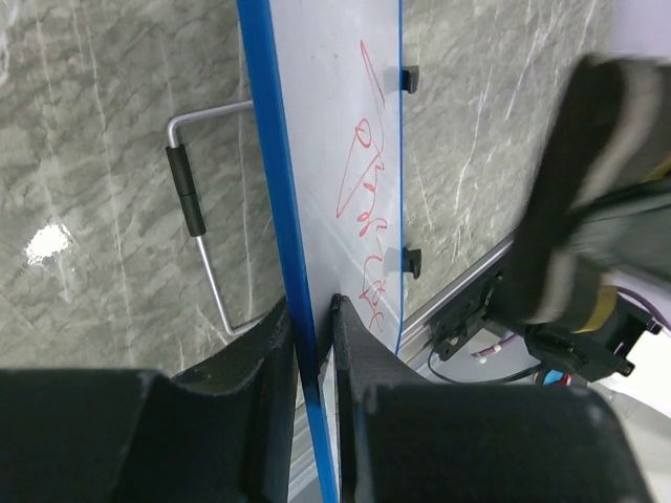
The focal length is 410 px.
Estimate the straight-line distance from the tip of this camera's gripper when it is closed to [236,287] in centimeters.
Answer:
14.8

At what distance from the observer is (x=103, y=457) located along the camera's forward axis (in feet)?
0.102

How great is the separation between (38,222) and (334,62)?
176 millimetres

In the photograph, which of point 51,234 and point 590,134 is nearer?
point 590,134

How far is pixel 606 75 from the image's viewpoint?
0.304 ft

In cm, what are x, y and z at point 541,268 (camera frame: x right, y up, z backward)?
(5.7, -0.4, -11.2)

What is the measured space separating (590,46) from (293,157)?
0.483 m

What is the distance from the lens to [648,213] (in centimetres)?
9.6

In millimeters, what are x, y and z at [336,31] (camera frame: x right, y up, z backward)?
(1, 62, -114)

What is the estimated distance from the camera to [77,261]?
0.219 metres

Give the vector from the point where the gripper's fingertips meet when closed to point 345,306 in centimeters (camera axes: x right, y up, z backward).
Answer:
(0.9, 0.1, 2.1)

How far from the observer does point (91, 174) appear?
0.209 m

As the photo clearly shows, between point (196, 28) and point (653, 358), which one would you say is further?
point (653, 358)

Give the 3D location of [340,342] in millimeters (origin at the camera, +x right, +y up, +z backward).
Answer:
(1, -21, -99)

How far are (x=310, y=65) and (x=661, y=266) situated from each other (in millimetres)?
102

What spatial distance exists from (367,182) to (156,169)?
0.434 ft

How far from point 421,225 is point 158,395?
0.354m

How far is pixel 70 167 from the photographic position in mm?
203

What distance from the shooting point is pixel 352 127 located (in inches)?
5.33

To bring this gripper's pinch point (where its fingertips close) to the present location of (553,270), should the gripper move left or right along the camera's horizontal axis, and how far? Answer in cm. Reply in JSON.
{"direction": "right", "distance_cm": 6.4}

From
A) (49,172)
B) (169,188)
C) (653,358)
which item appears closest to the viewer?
(49,172)

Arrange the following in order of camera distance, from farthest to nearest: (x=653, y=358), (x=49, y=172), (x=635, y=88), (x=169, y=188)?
1. (x=653, y=358)
2. (x=169, y=188)
3. (x=49, y=172)
4. (x=635, y=88)

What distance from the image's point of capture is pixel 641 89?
85 millimetres

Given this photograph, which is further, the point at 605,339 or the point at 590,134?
the point at 605,339

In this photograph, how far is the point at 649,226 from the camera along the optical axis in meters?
0.098

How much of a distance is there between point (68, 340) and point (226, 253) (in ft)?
0.336

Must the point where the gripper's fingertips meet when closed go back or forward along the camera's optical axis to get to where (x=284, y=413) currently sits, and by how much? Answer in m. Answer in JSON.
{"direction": "back", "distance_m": 0.049}
